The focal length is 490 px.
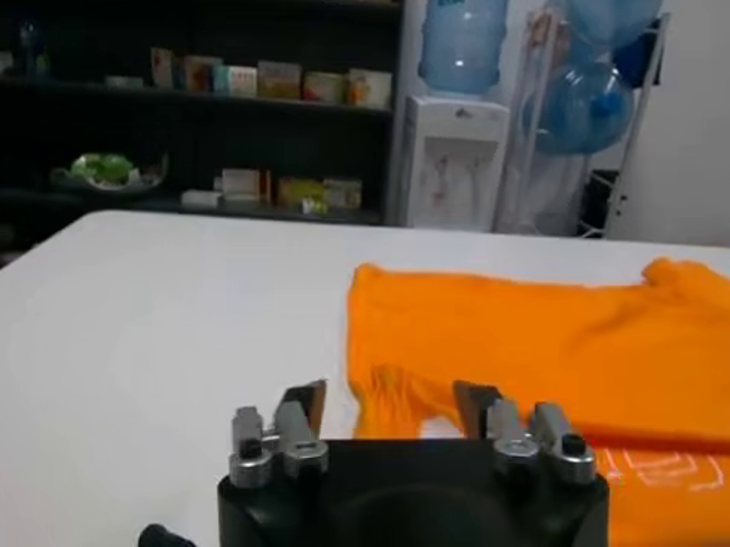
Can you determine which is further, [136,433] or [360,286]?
[360,286]

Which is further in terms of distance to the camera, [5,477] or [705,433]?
[705,433]

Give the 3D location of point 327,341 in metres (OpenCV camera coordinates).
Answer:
(-0.029, 0.053, 0.387)

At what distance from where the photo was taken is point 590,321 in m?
0.44

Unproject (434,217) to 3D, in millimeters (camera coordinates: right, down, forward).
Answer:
(235, -187, 1653)

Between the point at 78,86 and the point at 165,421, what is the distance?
163.0 centimetres

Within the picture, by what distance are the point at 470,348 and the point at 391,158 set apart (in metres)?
1.50

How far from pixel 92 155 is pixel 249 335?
161.8cm

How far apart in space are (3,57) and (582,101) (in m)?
1.88

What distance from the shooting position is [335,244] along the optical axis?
577 millimetres

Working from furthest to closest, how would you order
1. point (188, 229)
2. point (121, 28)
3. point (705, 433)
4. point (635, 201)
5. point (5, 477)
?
point (635, 201) → point (121, 28) → point (188, 229) → point (705, 433) → point (5, 477)

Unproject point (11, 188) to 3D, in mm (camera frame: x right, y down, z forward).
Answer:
(-1247, -301, 1729)

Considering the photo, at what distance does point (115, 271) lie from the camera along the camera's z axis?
47.3 centimetres

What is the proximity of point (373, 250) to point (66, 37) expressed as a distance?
5.830ft

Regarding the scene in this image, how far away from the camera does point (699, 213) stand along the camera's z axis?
2024 mm

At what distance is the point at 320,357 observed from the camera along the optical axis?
1.196 ft

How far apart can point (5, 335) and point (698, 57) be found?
7.307 ft

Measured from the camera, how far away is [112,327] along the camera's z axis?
1.247ft

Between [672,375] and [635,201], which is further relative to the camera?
[635,201]

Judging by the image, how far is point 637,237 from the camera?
206.0cm

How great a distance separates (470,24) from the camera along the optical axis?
1.48 metres

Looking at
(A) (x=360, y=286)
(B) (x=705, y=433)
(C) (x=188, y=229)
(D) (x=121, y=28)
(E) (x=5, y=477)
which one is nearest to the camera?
(E) (x=5, y=477)

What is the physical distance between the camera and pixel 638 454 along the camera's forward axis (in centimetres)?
29.1
